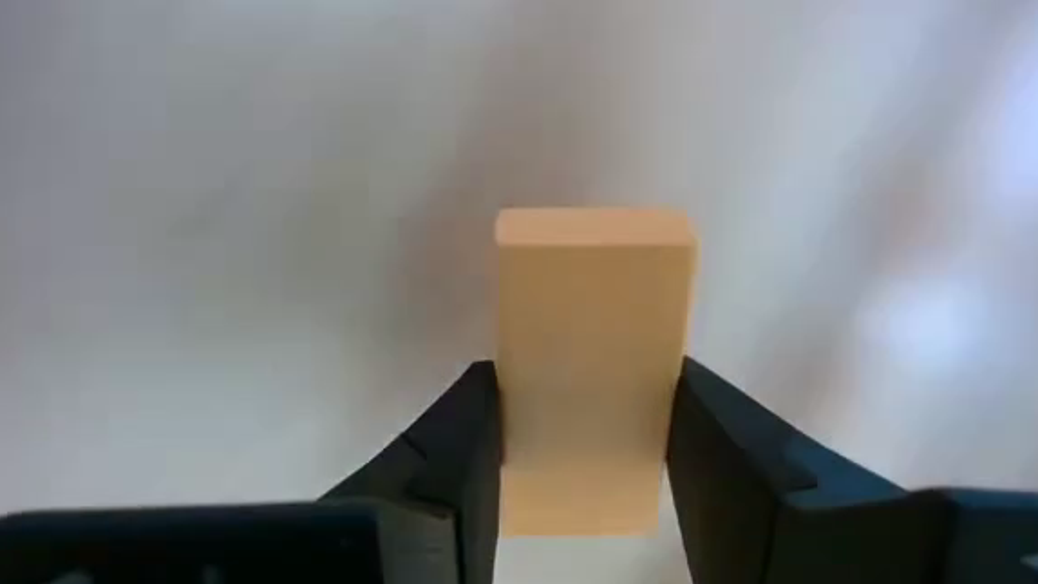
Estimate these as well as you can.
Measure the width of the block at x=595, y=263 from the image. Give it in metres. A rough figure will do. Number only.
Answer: 0.03
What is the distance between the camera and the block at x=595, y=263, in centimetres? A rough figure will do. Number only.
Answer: 9
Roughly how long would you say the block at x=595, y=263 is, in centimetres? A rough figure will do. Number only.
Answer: 6
